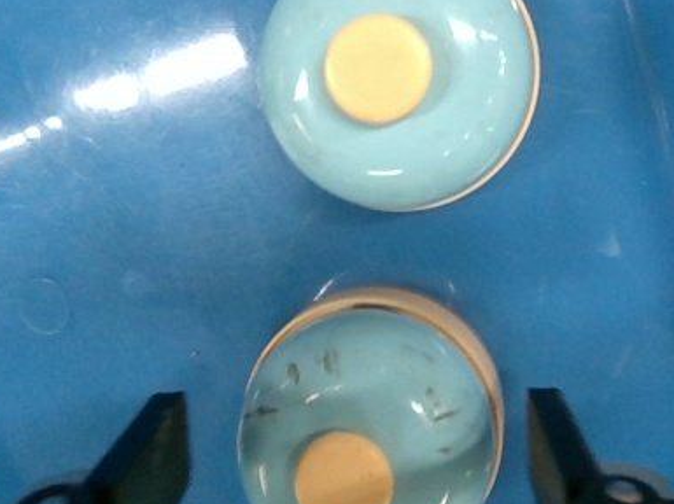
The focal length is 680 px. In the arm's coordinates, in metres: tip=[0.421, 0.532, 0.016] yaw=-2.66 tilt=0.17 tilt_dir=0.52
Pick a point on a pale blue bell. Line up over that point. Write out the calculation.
Pale blue bell: at (372, 433)
Spot straight below the gripper: (356, 410)
Offset right in the image ≈ 0.009 m
Offset up in the image ≈ 0.008 m, after correcting for the viewing angle (in raw pixels, the point is below the landing spot)
Image right, in the arm's axes = (cos(yaw), sin(yaw)) = (cos(-2.66), sin(-2.66)) = (-0.886, -0.463)
Image up, in the arm's axes = (-sin(yaw), cos(yaw)) = (0.463, -0.886)
Move = offset right * image right + offset up * image up = 0.009 * (-0.886, -0.463) + 0.008 * (0.463, -0.886) = (-0.004, -0.011) m
Target = tip + move = (0.421, 0.532) + (-0.004, -0.011) = (0.417, 0.521) m
Distance to move = sqrt((-0.004)^2 + (-0.011)^2) = 0.012 m
Lined up before the move (within 0.02 m)? 0.012 < 0.02, so yes
